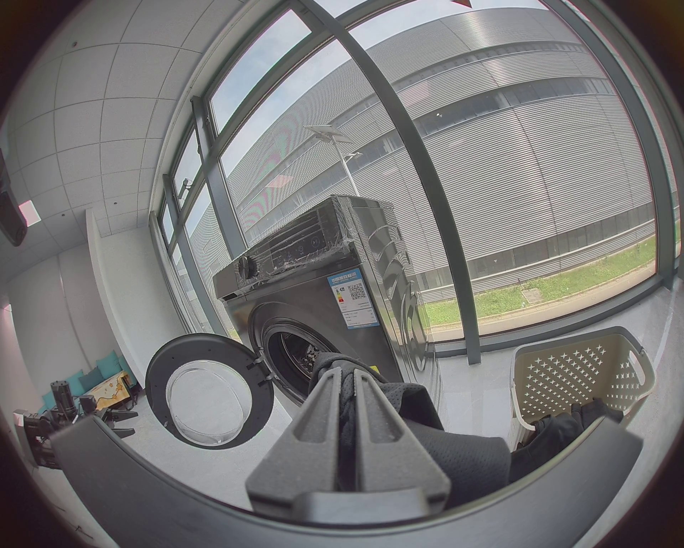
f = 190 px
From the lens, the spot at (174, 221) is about 2138 millimeters away.
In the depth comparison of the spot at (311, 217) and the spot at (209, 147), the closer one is the spot at (311, 217).
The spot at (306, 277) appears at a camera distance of 358 millimeters.
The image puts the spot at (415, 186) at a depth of 760 millimeters.
